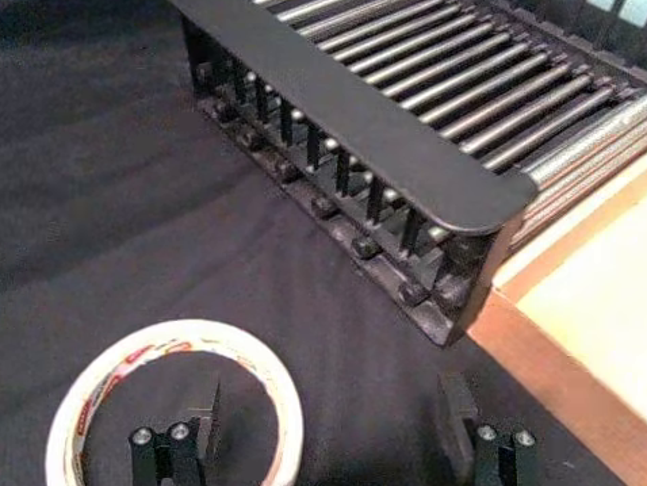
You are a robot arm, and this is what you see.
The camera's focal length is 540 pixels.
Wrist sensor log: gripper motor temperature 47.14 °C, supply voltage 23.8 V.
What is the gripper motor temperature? 47.14 °C
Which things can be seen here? There is a roll of tape, a black frame with metal rollers, a light brown box-like object, a dark cloth and two gripper fingers.
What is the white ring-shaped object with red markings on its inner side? It looks like a roll of tape.
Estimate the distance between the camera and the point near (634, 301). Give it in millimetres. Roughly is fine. 242mm
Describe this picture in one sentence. A roll of tape lies on a dark cloth in front of a black frame holding a row of metal rollers, with a light brown box-like object to the right and gripper fingers at the bottom.
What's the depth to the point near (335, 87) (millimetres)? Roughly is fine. 200mm
